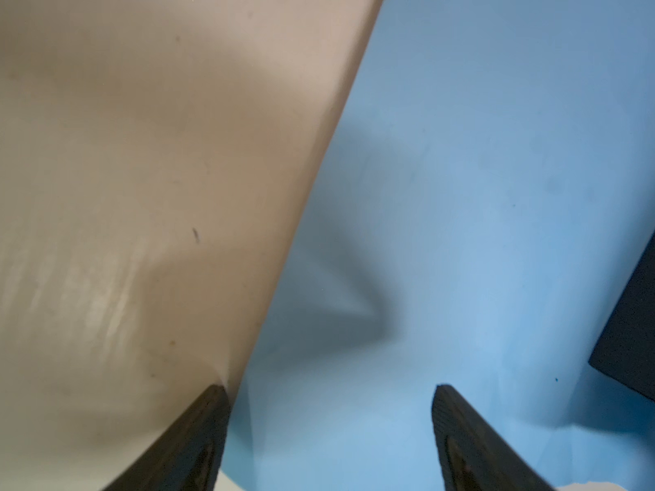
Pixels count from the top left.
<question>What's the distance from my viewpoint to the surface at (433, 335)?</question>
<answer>12.1 centimeters</answer>
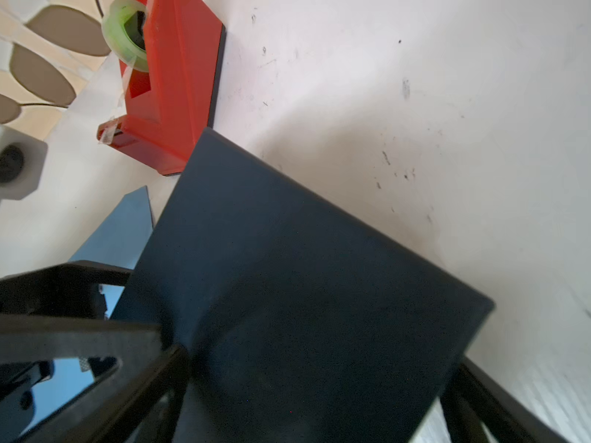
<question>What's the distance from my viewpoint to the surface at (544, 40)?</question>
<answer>11.7 centimeters</answer>
